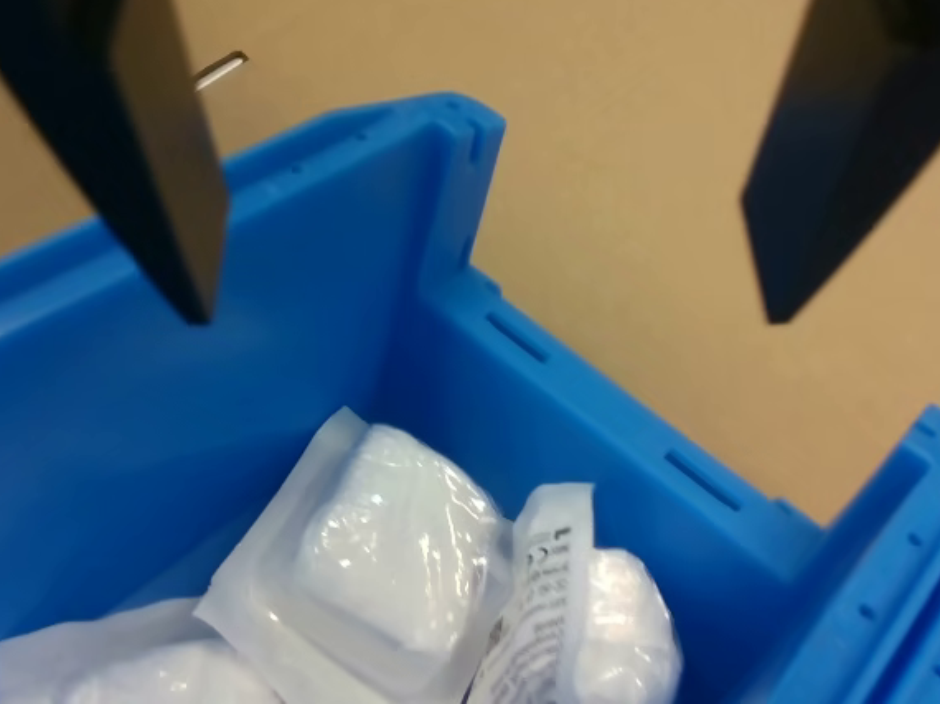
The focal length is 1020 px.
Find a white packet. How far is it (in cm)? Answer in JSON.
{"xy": [375, 559], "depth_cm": 23.4}
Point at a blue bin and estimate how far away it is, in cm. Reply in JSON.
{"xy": [108, 444], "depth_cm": 21.9}
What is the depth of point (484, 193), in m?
0.256
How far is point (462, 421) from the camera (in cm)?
27.1
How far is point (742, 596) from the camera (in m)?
0.229
